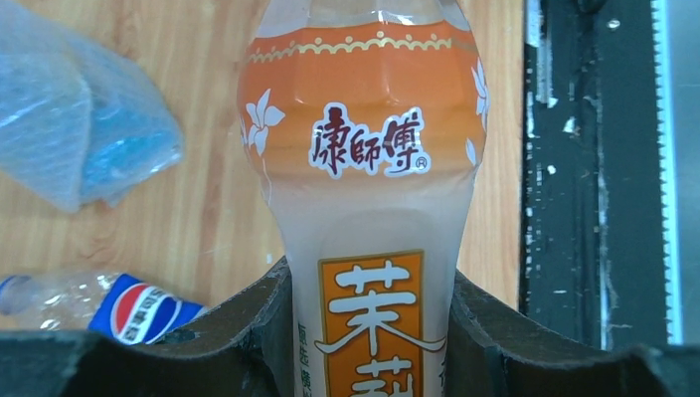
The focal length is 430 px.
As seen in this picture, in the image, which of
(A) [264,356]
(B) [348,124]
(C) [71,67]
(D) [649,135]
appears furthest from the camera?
(D) [649,135]

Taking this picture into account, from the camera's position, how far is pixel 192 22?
0.41m

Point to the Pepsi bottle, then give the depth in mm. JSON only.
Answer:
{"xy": [91, 304], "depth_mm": 339}

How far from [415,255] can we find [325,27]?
0.04 m

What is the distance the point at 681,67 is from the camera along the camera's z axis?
0.38m

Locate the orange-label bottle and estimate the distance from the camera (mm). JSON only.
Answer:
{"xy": [370, 140], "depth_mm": 75}

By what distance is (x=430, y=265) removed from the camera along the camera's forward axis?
0.08m

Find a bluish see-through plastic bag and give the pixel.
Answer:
(42,120)

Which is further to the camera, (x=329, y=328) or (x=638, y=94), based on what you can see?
(x=638, y=94)

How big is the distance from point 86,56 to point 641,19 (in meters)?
0.47

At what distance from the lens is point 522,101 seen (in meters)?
0.38

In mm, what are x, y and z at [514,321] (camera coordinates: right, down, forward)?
(31, 23, 80)

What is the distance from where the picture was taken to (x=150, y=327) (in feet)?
1.05

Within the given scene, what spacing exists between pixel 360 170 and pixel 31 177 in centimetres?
32.6

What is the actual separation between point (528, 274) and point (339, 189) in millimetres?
323

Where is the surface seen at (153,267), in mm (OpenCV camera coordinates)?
(-166, 58, 371)

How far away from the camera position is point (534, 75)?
1.254ft

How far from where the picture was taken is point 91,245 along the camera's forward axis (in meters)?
0.38

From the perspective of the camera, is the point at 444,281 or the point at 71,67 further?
the point at 71,67

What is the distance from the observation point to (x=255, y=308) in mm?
87
